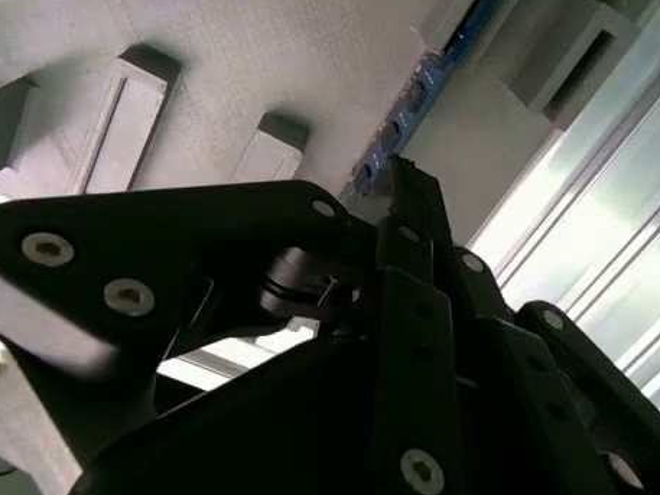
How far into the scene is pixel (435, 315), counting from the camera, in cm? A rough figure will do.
10 cm.
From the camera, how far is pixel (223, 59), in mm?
It's 186 mm away.
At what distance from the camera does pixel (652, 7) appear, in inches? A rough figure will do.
I'd say 7 in.
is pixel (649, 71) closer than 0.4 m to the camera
Yes
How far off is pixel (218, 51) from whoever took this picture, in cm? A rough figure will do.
18 cm, roughly.
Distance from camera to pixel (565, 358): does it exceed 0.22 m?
No
